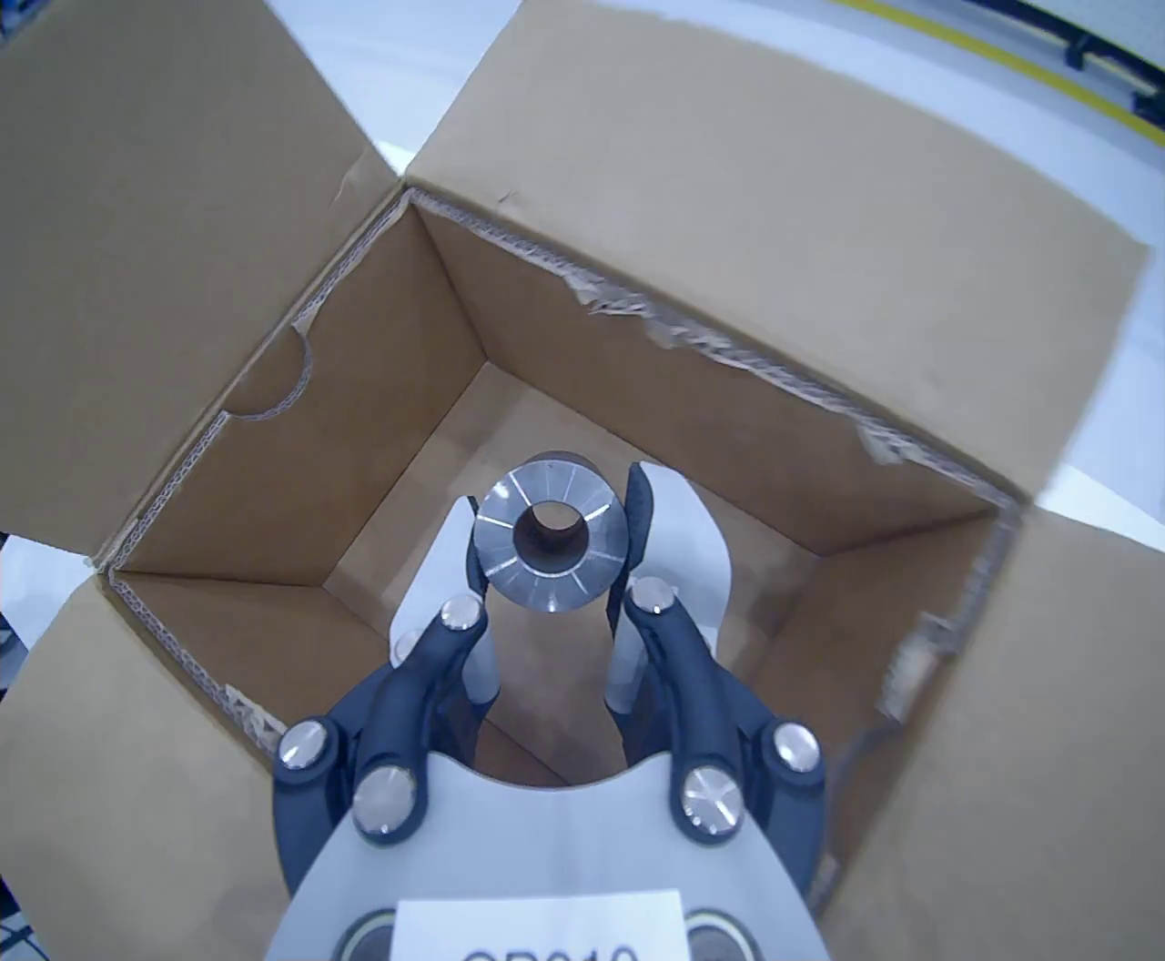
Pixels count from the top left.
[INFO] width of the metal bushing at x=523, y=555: 1.4 in
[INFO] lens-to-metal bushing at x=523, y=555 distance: 4.2 in
